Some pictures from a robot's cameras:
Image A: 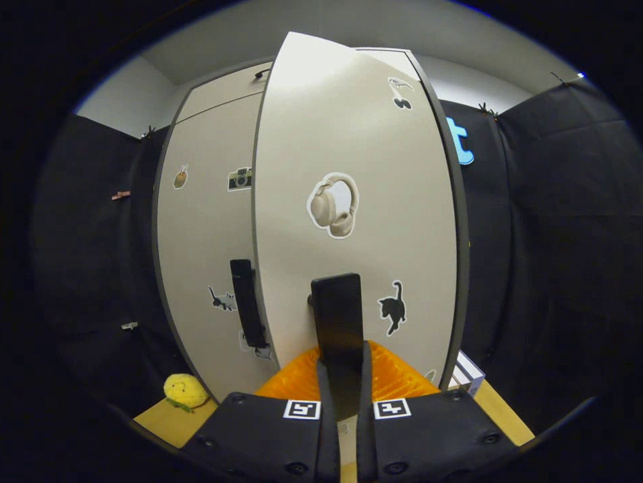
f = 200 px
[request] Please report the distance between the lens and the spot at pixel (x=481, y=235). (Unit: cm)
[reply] 57.3 centimetres
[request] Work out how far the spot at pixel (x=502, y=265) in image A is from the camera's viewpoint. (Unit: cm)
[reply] 52.9 centimetres
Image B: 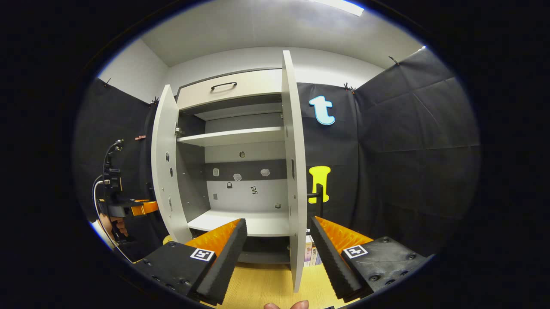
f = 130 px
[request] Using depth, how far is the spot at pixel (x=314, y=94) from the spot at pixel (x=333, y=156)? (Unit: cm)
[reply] 51.8 centimetres
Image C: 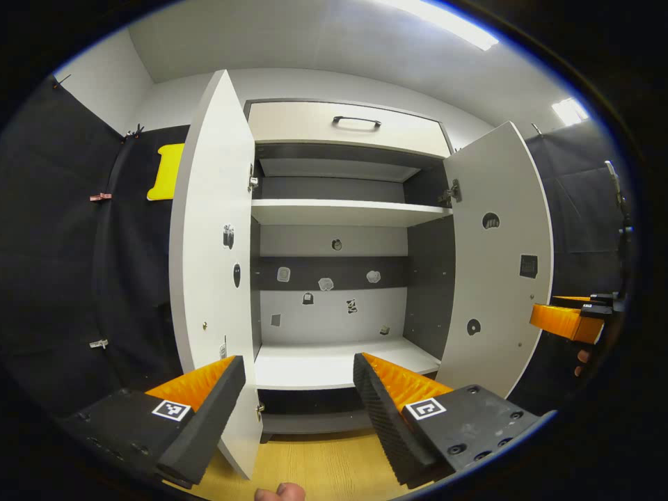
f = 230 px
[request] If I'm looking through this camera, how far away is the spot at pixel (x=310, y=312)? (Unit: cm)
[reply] 22.0 centimetres
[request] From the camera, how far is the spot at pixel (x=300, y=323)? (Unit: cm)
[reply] 21.7 centimetres
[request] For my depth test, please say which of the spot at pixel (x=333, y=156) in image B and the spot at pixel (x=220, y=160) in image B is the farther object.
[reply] the spot at pixel (x=333, y=156) in image B
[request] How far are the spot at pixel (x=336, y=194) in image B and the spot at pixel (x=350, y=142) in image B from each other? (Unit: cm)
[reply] 43.7 centimetres
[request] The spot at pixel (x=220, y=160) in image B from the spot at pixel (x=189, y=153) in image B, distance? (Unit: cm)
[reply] 19.0 centimetres
